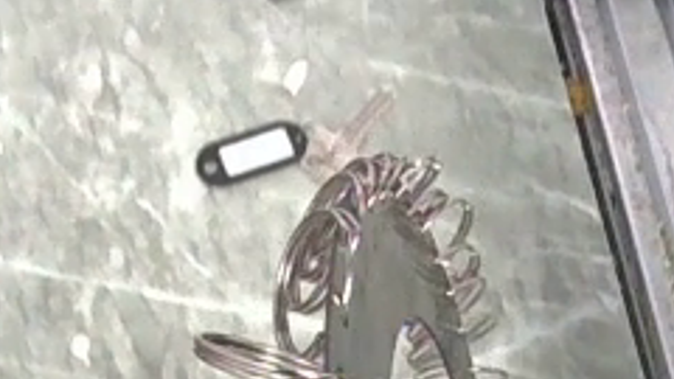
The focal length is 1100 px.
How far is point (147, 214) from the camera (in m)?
0.461
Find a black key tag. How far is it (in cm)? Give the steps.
Position in the image: (271, 147)
Opposite edges: (197, 171), (304, 136)
Apparent span = √((304 − 197)² + (171 − 136)²) = 113 px
Actual span ≈ 4.8 cm
Distance from the camera = focal length × actual span ÷ apparent span = 1100 × 4.8 ÷ 113 = 46.7 cm
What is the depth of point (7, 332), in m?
0.440
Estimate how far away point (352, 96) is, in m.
0.487
